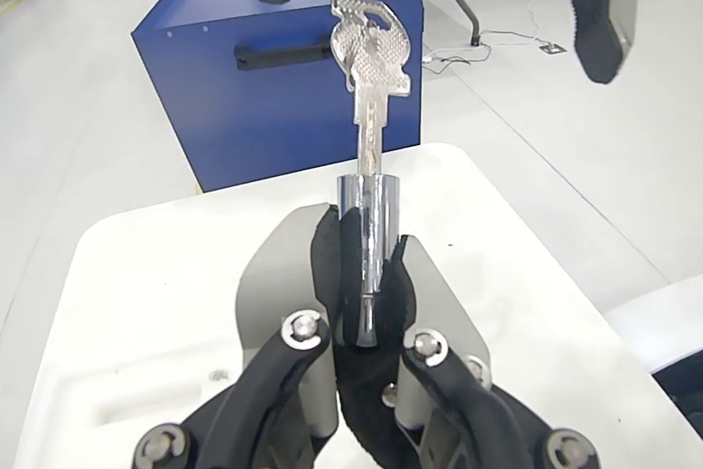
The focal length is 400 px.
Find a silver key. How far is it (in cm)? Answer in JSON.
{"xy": [373, 54], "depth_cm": 12.4}
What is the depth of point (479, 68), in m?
2.286
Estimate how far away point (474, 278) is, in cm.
46.5
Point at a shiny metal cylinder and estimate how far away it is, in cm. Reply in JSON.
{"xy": [376, 195], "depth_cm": 11.8}
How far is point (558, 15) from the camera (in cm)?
279.5
